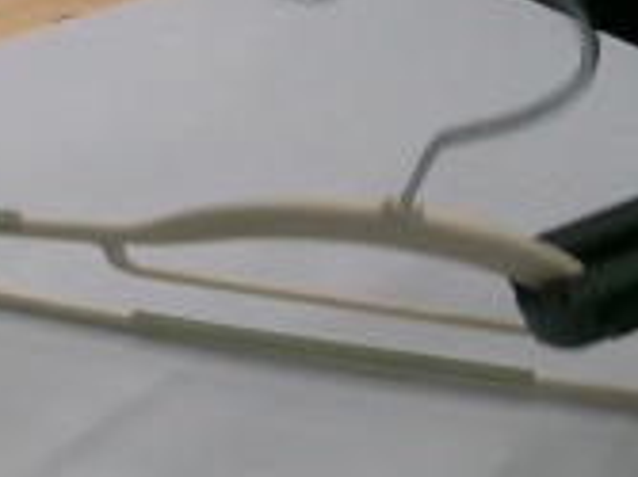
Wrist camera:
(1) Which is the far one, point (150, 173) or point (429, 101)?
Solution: Point (429, 101)
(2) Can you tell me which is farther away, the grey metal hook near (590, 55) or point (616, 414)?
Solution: The grey metal hook near (590, 55)
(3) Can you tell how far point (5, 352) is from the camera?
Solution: 284 mm
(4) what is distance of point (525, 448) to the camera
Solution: 293 mm
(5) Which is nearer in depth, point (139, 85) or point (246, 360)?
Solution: Point (246, 360)
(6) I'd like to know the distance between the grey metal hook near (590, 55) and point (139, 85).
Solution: 273 mm
